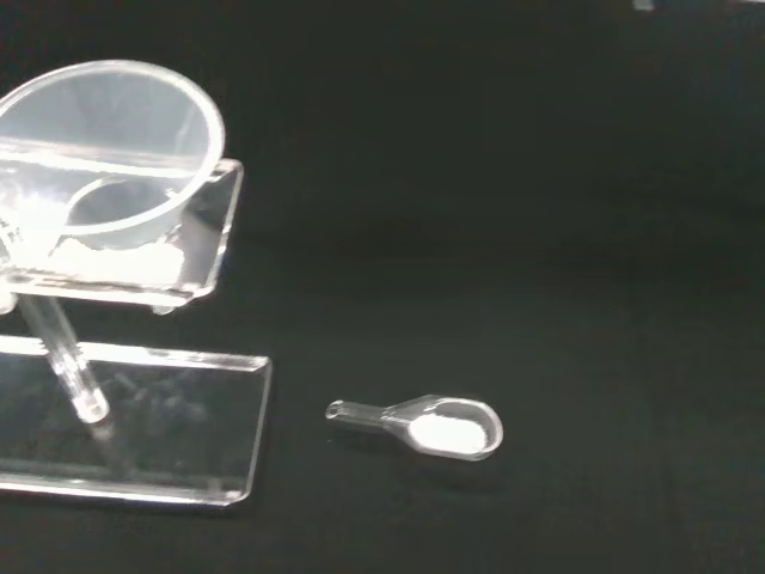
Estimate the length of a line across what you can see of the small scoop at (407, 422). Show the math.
Actual size ≈ 10.9 cm
Opposite edges: (327, 412), (502, 434)
Apparent size = √((502 - 327)² + (434 - 412)²) = 176 px
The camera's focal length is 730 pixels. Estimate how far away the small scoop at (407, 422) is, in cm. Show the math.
Depth = focal length · actual size / apparent size = 730 · 10.9 / 176 = 45.2 cm
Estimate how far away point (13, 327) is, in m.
0.482
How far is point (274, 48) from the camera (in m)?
0.697
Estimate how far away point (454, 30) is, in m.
0.738
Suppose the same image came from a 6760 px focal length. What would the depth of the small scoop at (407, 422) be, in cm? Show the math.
Depth = focal length · actual size / apparent size = 6760 · 10.9 / 176 = 418.7 cm
